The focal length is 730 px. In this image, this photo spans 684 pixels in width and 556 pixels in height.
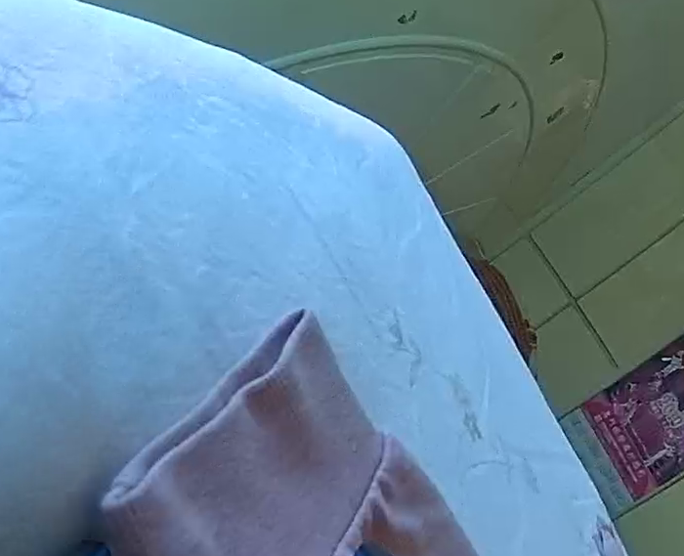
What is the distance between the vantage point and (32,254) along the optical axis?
5.52 inches

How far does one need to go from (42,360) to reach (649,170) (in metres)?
2.381

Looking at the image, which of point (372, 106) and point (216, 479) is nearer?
point (216, 479)

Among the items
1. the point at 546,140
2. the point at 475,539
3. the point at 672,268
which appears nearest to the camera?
the point at 475,539

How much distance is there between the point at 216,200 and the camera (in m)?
0.214

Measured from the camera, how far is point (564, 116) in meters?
1.513

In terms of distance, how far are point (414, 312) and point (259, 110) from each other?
11.1 cm

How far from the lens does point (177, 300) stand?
0.582 feet

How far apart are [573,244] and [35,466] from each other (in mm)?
2362

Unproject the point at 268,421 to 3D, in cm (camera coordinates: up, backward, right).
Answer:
(-3.5, -17.7, -1.8)

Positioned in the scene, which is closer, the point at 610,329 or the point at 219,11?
the point at 219,11

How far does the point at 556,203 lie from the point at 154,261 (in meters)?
2.299

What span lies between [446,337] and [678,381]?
7.045ft

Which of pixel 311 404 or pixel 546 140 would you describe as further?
pixel 546 140

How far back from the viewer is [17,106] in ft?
0.513

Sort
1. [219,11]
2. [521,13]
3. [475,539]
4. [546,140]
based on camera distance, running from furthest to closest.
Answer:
[546,140] → [521,13] → [219,11] → [475,539]

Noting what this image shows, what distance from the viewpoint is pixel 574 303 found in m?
2.330

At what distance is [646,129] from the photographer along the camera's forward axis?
7.140 ft

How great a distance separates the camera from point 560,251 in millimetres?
2350

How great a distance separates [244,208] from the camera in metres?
0.228

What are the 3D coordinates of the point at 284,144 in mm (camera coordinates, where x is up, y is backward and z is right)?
(52, -278, -21)

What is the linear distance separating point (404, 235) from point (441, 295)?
0.036 metres

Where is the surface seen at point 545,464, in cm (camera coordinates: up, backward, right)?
(-10.0, -38.9, 11.6)
